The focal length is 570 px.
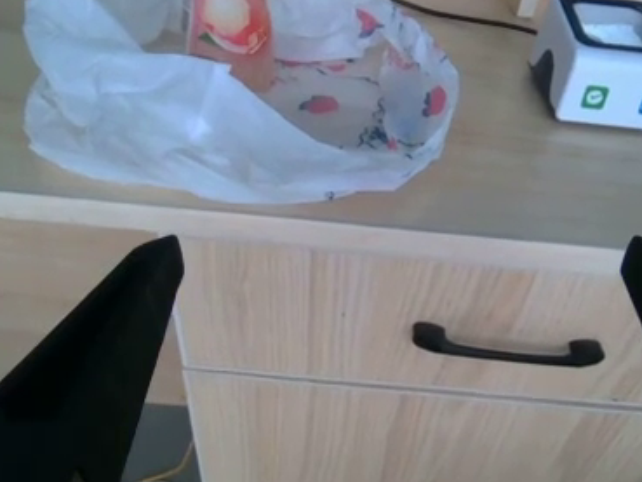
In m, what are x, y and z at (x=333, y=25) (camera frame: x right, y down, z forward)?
(0.012, -0.176, 0.483)

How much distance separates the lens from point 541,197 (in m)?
0.354

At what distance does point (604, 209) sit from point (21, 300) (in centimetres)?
106.1

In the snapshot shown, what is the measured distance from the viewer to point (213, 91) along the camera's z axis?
0.881 feet

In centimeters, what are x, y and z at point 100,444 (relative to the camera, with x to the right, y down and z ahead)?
(-3.5, 3.3, 9.3)

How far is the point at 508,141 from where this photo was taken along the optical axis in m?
0.404

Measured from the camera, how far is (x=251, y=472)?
19.65 inches

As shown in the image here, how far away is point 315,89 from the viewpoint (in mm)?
450

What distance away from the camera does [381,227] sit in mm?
321

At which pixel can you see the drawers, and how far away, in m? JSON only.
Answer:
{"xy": [331, 326], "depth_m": 0.362}

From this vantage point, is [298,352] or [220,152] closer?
[220,152]

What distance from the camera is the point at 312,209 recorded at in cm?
32.0

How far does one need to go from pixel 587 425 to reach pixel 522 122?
0.769 feet

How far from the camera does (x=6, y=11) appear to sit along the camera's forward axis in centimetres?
54.0

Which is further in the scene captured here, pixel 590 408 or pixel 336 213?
pixel 590 408

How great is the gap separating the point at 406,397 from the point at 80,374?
1.124ft

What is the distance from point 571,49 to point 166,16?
0.972ft

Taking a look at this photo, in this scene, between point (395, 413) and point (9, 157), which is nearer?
point (9, 157)
